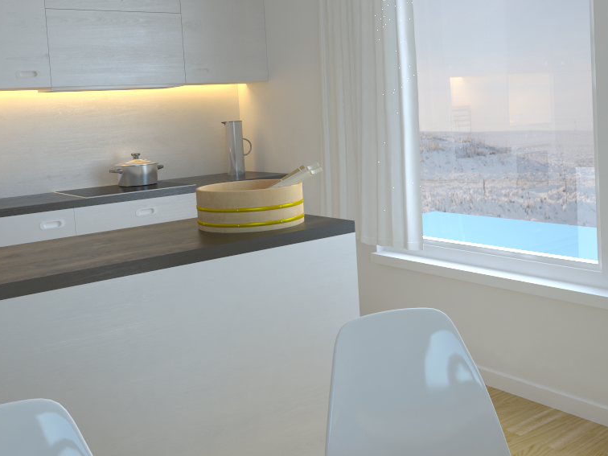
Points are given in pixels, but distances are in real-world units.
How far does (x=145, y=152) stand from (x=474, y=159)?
7.03 feet

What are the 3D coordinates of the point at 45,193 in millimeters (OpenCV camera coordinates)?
(-1518, -203, 4153)

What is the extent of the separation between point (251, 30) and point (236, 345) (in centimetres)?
275

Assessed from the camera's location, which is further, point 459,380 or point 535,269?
point 535,269

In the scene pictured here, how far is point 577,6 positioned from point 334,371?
6.95 feet

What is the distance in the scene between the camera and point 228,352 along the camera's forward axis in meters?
2.20

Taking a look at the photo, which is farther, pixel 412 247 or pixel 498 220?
pixel 412 247

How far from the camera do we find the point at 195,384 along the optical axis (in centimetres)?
214

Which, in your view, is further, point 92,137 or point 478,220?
point 92,137

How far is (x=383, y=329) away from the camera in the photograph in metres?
1.53

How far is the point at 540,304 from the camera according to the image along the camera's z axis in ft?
10.3

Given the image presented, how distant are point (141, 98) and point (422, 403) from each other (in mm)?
3398

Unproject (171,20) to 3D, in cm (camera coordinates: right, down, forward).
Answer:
(-78, -122, 411)

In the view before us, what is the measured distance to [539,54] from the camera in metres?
3.04

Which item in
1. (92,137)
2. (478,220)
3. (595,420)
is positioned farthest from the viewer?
(92,137)

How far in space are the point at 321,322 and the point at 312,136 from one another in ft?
6.71

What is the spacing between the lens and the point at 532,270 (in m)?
3.22

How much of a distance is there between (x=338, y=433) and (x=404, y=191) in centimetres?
223

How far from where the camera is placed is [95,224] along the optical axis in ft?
12.3

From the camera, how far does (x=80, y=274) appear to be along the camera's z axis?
190cm

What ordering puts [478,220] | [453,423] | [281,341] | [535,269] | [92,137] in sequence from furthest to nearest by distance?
[92,137] → [478,220] → [535,269] → [281,341] → [453,423]

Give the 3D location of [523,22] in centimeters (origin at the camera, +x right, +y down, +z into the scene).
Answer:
(96, -90, 308)

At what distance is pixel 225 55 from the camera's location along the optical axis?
4.34 m
